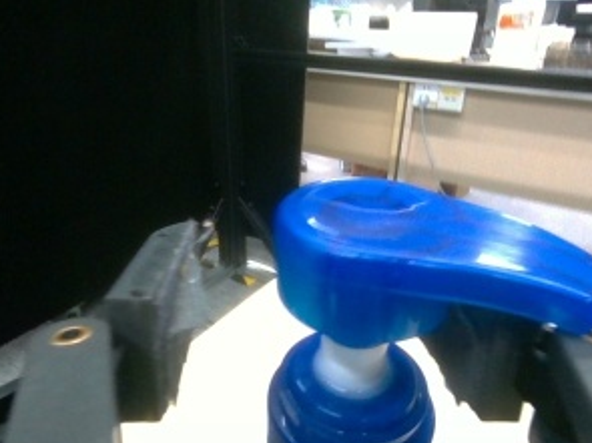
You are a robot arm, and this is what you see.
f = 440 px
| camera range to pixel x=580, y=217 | 155 cm |
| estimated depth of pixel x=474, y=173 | 160 cm |
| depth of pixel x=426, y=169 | 169 cm |
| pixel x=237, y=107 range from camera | 141 cm |
